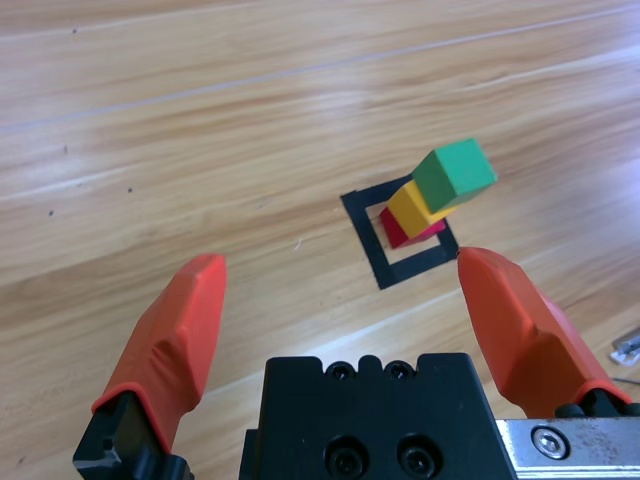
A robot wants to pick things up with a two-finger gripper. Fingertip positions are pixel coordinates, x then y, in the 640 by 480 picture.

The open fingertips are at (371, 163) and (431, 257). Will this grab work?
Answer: No

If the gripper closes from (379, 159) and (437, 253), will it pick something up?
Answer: No

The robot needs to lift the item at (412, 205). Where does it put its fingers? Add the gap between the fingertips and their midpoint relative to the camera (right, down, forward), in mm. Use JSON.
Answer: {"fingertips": [[416, 142], [476, 224]], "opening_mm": 85, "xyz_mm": [106, -50, 326]}

